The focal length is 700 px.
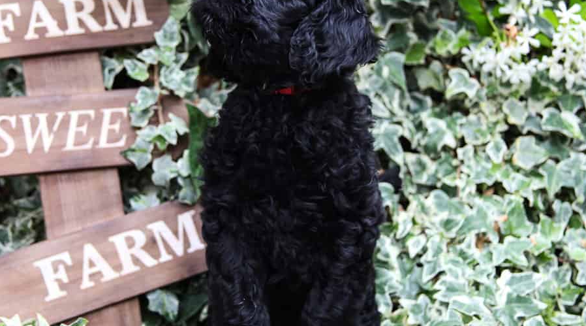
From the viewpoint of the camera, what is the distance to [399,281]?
92.2 inches

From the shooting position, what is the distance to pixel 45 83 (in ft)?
7.46

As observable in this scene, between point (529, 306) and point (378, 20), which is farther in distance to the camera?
point (378, 20)

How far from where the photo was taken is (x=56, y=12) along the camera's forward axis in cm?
227

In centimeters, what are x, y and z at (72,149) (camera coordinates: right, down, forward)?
(-71, -4, 223)

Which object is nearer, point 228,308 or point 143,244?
point 228,308

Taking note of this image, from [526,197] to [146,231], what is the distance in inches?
53.1

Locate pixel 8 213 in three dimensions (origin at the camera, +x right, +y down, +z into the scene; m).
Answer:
(-1.17, 0.21, 2.83)

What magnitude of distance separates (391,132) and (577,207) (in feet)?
2.37

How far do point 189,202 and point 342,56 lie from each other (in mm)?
871

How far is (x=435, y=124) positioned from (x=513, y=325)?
785 millimetres

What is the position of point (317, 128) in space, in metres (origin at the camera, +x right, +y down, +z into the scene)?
(0.06, -0.09, 1.77)

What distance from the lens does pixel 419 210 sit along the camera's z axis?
2493 millimetres

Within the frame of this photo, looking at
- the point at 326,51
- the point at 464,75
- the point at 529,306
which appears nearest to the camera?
the point at 326,51

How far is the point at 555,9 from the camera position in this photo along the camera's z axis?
2.61 meters

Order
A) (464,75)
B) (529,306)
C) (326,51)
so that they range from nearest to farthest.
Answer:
(326,51), (529,306), (464,75)

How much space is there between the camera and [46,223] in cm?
223

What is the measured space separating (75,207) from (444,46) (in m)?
1.44

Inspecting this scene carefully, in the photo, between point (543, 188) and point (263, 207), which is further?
point (543, 188)

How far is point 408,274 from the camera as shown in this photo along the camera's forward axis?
7.83 feet

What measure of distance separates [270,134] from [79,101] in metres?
0.82

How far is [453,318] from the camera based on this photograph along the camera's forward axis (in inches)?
83.7

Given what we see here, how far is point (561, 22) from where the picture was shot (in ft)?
7.52
